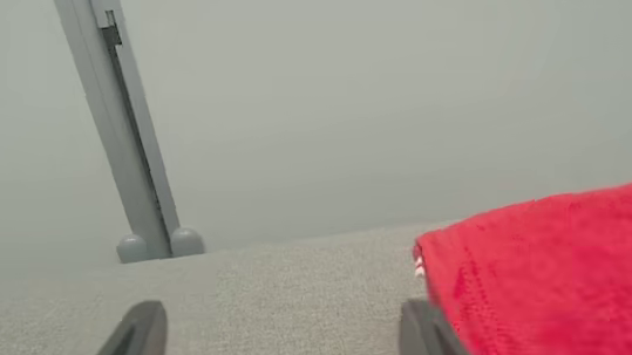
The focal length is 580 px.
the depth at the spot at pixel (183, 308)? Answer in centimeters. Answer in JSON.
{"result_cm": 33.2}
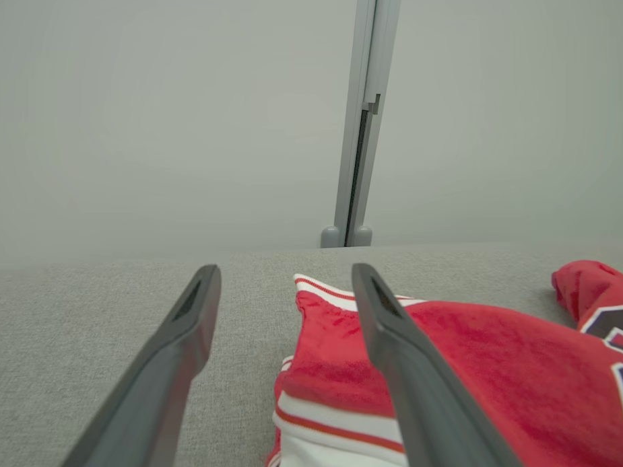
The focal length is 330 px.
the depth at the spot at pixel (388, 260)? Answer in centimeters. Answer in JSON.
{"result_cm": 37.0}
